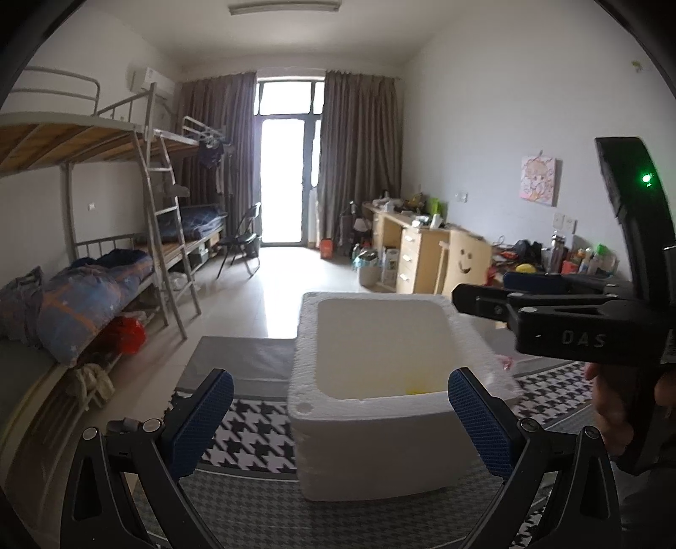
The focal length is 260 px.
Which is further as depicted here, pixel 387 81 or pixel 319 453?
pixel 387 81

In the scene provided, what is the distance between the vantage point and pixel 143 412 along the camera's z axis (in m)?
0.947

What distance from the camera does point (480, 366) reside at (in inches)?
7.53

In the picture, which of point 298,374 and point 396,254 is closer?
point 298,374

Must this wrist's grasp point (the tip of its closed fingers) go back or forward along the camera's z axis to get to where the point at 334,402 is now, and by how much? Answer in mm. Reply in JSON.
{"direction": "forward", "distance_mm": 21}

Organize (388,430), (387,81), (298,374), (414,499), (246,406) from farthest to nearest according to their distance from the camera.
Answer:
(387,81) > (246,406) > (414,499) > (298,374) > (388,430)

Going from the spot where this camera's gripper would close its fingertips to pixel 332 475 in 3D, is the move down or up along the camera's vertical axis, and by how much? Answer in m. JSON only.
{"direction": "down", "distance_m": 0.113}

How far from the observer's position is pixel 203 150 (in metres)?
2.139

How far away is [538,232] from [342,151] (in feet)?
9.277

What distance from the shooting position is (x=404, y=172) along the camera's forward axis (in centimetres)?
332.7

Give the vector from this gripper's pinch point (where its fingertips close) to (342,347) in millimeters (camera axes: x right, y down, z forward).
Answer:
(3, 26, 163)

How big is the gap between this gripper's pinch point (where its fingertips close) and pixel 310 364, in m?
0.060

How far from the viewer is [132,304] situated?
1.694 metres

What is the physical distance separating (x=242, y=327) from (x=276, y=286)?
0.764 metres

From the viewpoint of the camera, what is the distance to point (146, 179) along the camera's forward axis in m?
1.143

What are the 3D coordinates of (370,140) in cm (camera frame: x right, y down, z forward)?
(43.3, -217.7, 322.1)

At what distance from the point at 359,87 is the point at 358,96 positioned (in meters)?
0.149

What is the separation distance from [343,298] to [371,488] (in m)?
0.201

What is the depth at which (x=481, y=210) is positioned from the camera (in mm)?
1803

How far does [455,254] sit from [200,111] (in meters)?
3.816

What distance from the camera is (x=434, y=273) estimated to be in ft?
6.057

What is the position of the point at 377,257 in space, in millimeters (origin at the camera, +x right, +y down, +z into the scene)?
(381, -376, 2629)

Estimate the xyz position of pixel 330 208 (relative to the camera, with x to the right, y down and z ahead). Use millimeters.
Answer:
(-135, -1198, 3520)

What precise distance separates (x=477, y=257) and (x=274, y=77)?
3696mm

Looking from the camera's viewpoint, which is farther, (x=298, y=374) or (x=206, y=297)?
(x=206, y=297)

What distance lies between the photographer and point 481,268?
1046 millimetres

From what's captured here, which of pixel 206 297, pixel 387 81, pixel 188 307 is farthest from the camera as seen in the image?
pixel 387 81
